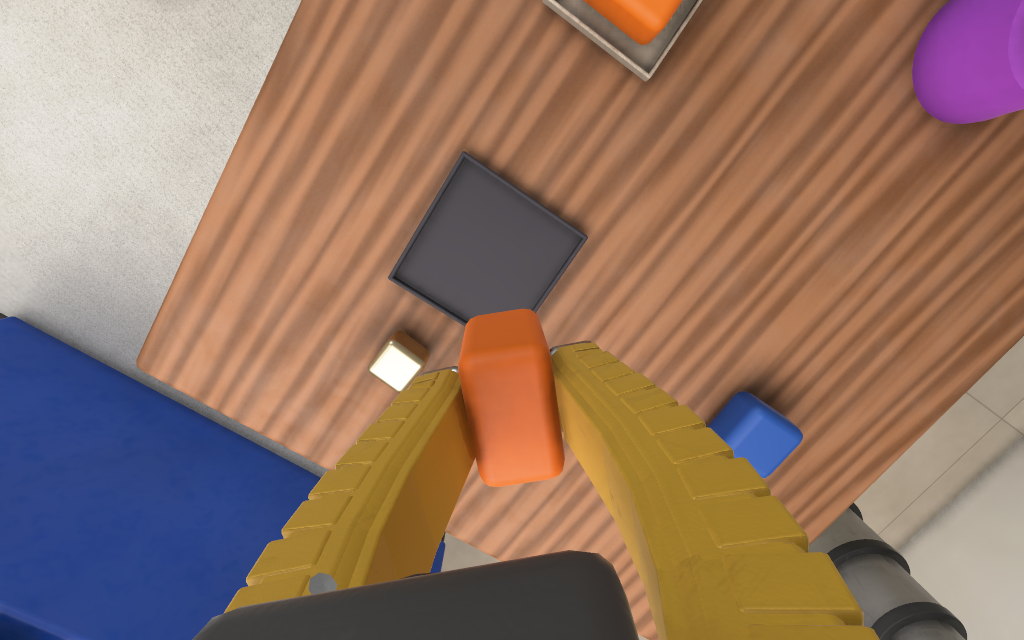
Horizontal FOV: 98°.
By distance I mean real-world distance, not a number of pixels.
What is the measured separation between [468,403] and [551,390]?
2.7cm

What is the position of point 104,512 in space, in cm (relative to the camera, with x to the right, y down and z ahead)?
(-70.9, 33.5, 78.3)

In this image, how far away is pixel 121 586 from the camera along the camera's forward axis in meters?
0.71

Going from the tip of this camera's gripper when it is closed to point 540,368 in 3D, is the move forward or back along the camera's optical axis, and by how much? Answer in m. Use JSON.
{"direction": "back", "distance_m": 0.029}

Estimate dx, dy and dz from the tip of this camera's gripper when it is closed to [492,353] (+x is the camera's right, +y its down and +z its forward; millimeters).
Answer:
(-6, -17, -29)

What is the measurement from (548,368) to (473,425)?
3.1 centimetres

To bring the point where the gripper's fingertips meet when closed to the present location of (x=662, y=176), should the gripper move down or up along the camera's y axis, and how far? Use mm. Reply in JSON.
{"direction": "up", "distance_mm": 150}

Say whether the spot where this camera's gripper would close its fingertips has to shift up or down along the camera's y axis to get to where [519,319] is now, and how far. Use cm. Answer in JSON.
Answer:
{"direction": "up", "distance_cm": 2.8}

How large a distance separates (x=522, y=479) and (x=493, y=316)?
60 mm

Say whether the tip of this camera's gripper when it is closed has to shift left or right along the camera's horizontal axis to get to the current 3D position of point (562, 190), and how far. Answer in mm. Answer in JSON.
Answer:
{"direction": "right", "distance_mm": 43}

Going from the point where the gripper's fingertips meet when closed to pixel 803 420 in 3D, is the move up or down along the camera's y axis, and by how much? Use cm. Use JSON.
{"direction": "down", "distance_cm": 7.3}

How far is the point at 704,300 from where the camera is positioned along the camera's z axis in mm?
414

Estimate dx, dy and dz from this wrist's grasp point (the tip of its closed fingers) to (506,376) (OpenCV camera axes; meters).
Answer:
(-0.002, -0.010, -0.029)

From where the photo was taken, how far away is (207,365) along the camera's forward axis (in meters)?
0.43

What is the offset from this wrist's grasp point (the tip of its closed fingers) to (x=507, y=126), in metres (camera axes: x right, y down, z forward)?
(-0.004, -0.188, 0.205)

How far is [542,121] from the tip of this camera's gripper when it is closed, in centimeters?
28.1

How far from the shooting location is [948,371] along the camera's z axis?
43.5 centimetres

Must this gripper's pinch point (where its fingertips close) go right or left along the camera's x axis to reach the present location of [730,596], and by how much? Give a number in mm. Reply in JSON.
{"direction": "right", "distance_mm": 29}

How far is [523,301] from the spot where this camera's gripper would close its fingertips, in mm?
247

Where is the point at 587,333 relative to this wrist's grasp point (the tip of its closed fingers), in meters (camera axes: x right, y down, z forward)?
(0.071, -0.015, 0.256)
